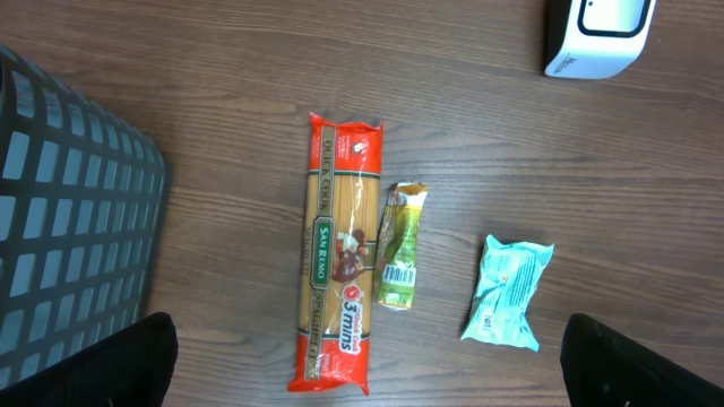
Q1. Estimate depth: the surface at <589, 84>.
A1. 45.6 centimetres.

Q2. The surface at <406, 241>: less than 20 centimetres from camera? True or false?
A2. False.

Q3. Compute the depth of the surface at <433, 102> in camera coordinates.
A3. 45.1 centimetres.

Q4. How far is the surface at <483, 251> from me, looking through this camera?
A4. 44.3 centimetres.

